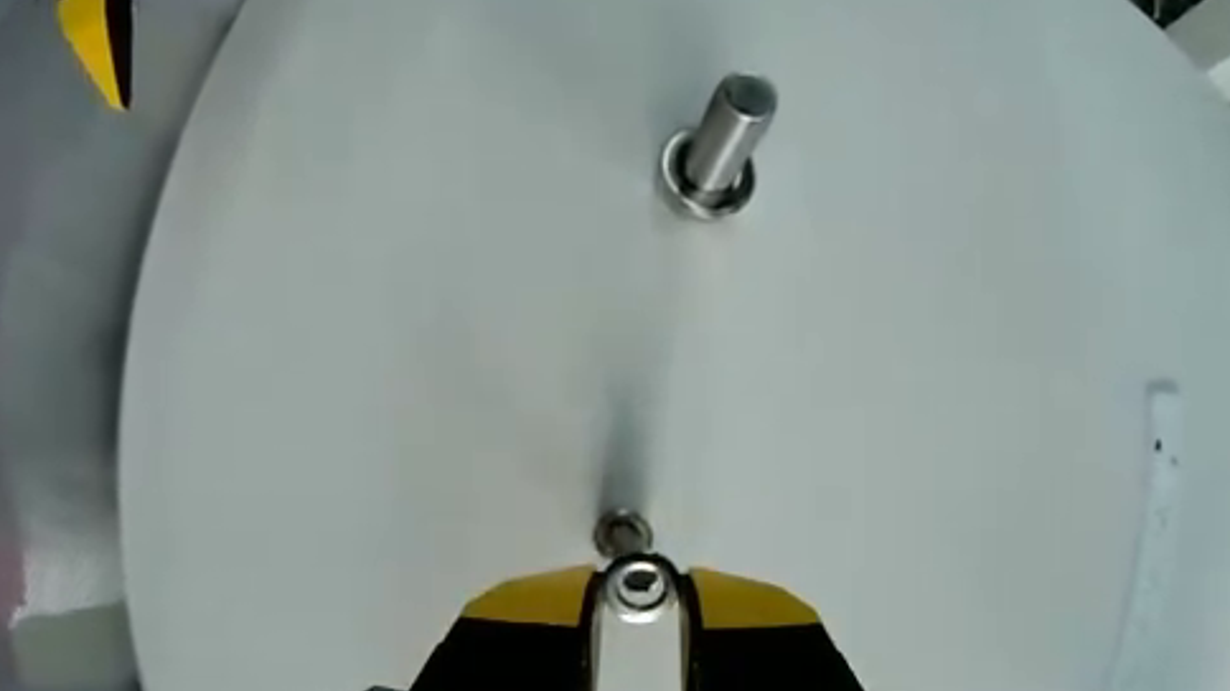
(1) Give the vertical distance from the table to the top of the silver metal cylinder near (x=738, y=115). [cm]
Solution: 6.7
